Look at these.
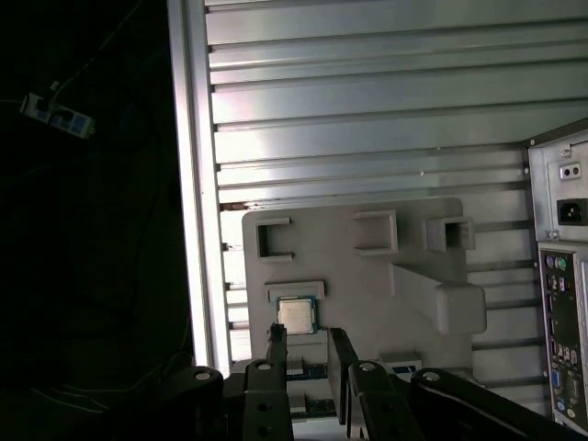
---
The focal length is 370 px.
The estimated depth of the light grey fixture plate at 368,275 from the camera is 35.8 cm.
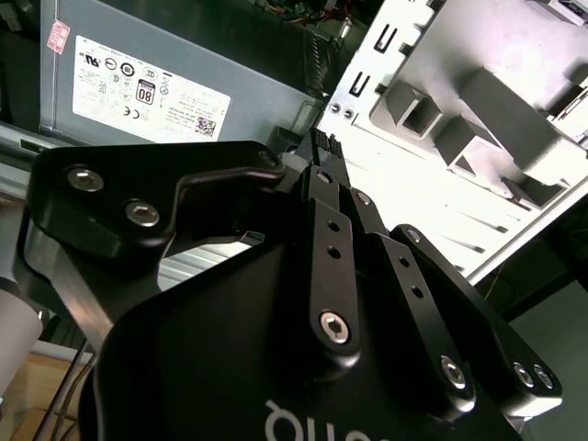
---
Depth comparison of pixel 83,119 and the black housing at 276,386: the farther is pixel 83,119.
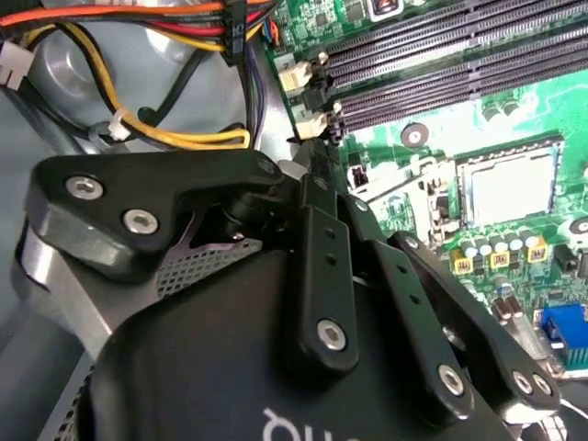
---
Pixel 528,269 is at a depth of 20.8 cm.
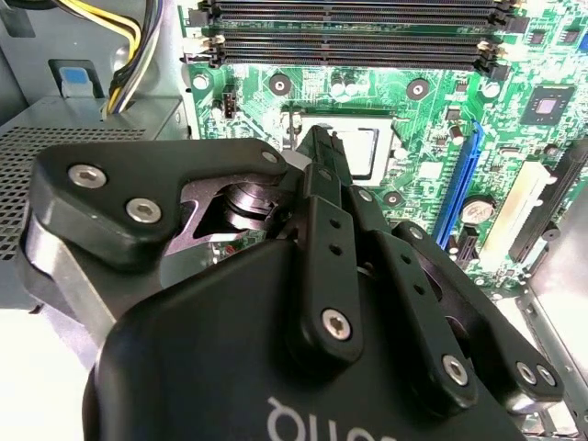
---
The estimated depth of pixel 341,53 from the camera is 18.3 cm.
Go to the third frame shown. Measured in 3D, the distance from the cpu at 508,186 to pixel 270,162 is 11.4 cm.
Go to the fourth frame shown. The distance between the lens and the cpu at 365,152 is 21.9 cm.
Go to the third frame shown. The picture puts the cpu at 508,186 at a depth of 16.5 cm.
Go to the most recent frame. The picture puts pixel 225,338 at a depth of 6.4 cm.
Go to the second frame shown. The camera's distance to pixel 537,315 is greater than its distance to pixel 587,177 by 134.4 cm.
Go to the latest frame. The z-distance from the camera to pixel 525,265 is 28.3 cm.
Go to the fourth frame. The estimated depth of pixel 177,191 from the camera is 8.5 cm.
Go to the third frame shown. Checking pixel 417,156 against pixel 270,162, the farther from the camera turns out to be pixel 417,156.
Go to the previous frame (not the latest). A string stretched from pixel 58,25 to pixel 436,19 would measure 13.2 cm.
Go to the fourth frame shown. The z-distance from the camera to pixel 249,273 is 8.0 cm.
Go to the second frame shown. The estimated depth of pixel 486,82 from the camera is 31.2 cm.
